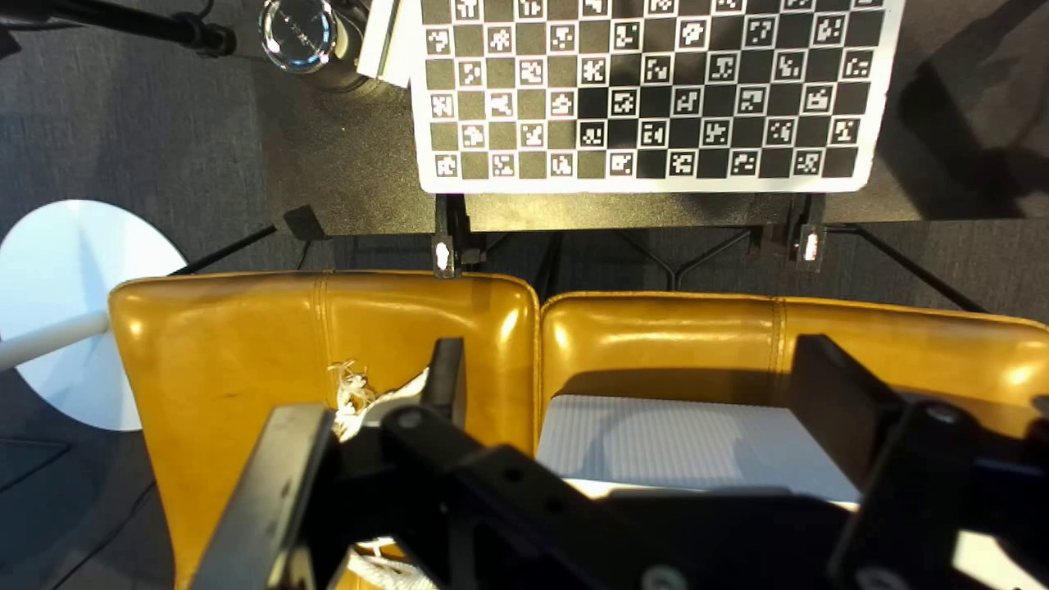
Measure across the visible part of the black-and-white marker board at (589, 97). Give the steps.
True span: about 29.5 cm
Edges: (410, 97), (886, 97)
Apparent span = 886 - 410 = 476 px
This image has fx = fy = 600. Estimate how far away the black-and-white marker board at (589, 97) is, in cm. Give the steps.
Depth = focal length * true span / apparent span = 600 * 29.5 / 476 = 37.2 cm
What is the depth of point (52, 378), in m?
1.549
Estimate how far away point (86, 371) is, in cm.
152.5
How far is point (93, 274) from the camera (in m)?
1.472
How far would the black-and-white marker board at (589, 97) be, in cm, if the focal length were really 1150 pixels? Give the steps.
Depth = focal length * true span / apparent span = 1150 * 29.5 / 476 = 71.3 cm
